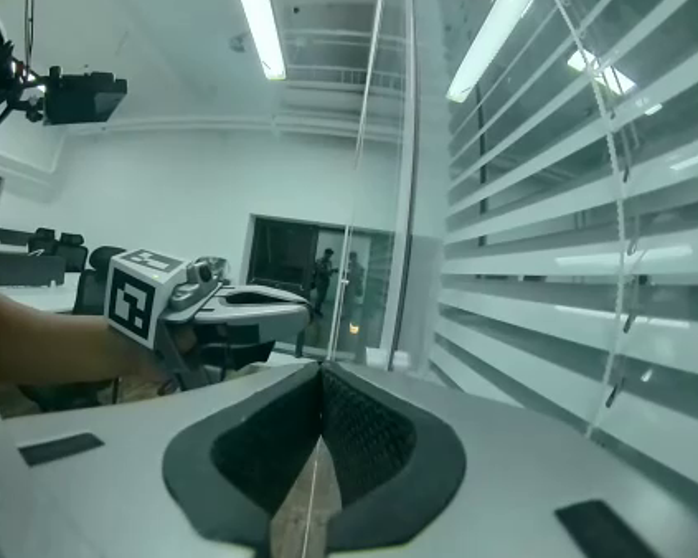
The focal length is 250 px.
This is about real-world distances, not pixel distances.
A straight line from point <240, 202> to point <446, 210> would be 3.24 meters long.
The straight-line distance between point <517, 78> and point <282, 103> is 3.60 meters.
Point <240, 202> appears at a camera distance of 2.93 meters.
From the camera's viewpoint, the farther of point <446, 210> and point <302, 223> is point <302, 223>.
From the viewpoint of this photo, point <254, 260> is 3.21 meters away.
